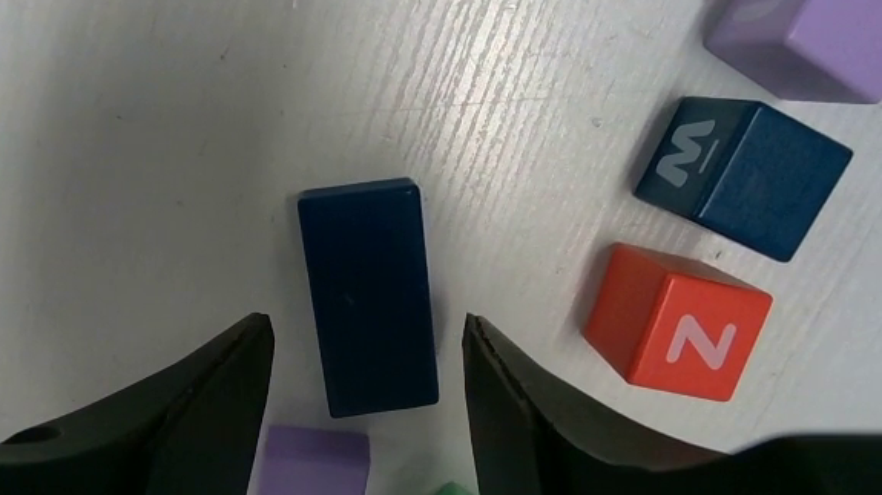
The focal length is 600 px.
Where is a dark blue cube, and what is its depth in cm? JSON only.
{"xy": [737, 166], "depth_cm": 13.3}
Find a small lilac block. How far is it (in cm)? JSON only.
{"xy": [315, 469], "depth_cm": 16.3}
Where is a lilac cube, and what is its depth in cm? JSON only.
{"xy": [798, 28], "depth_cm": 12.6}
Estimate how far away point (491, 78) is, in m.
0.152
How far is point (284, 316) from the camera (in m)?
0.165
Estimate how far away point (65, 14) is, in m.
0.139
